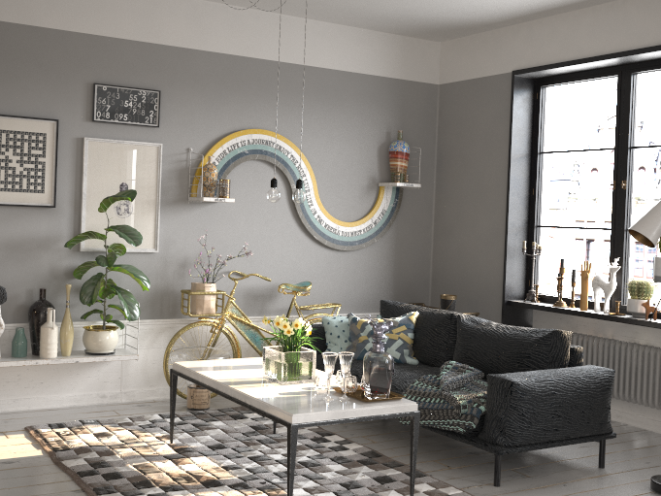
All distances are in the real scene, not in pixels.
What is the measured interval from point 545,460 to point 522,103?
2.97m

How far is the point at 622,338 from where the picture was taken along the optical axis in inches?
248

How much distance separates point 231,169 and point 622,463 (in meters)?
3.43

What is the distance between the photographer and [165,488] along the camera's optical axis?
168 inches

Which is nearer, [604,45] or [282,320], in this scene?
[282,320]

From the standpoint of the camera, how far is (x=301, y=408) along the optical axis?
4.01 m

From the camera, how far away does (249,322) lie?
6.53 m

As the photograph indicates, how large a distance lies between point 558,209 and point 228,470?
44.8 metres

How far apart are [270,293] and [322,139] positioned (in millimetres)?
1338

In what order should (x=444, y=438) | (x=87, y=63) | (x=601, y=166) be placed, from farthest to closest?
(x=601, y=166) → (x=87, y=63) → (x=444, y=438)

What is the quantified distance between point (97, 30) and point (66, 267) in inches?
66.3

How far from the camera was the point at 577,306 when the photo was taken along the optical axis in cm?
655

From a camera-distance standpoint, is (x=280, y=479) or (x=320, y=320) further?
(x=320, y=320)

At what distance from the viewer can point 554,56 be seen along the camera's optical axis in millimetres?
6503

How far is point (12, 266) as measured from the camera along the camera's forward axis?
5785 mm

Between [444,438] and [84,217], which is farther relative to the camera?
[84,217]

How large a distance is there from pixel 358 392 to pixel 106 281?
7.66 feet

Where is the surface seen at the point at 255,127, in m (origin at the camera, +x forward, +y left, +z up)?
(6.71, 0.59, 0.94)

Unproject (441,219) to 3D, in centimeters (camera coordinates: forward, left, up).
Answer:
(761, -98, 25)

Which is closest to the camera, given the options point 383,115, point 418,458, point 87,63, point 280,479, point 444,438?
point 280,479

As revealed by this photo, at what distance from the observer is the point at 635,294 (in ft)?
19.5

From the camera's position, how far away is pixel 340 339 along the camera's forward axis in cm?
623

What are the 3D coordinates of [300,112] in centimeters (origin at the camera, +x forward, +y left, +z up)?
(692, 24, 110)
